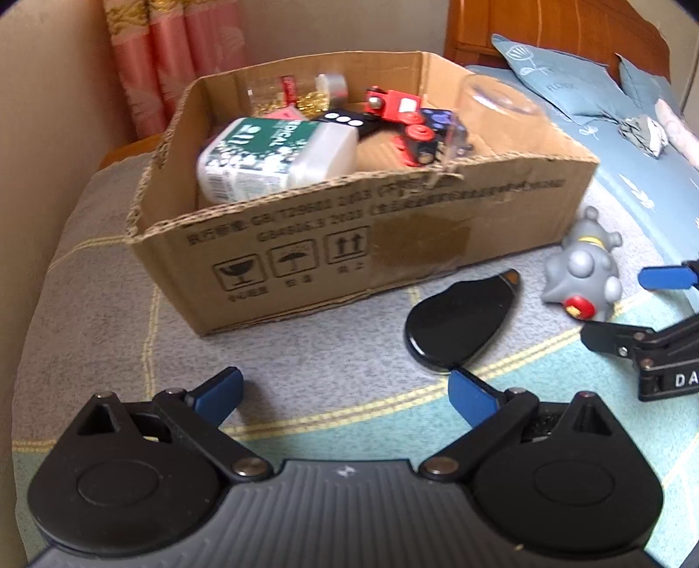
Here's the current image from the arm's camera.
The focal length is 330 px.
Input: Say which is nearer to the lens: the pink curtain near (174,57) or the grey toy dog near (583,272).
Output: the grey toy dog
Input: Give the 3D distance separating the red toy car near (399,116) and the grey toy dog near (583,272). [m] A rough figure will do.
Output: 0.17 m
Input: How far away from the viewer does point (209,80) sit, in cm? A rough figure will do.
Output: 24 cm
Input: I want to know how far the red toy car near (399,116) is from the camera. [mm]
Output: 215 mm
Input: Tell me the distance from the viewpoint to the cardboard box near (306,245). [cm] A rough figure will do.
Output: 13 cm
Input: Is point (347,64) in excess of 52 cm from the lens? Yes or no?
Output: no
